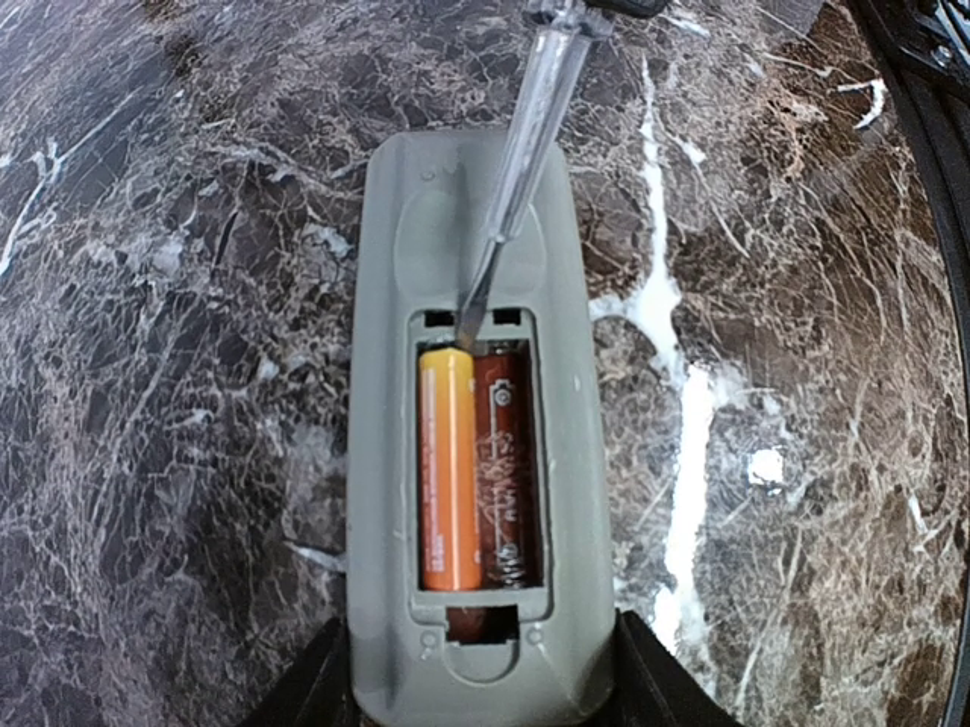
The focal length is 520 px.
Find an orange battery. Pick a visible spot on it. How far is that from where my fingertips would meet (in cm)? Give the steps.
Where the fingertips would meet: at (484, 640), depth ≈ 9.2 cm
Orange battery: at (450, 471), depth ≈ 8.8 cm
Ahead = object depth − fingertip depth = 8.8 − 9.2 = -0.4 cm
Right of the fingertips ≈ -0.6 cm
Down from the fingertips ≈ -3.6 cm
Distance = √(ahead² + right² + down²) = √((-0.4)² + (-0.6)² + (-3.6)²) = 3.7 cm
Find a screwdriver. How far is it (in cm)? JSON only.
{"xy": [516, 182], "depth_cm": 7.9}
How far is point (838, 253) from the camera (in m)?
0.13
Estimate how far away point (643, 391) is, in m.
0.11
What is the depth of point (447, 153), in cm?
11.3
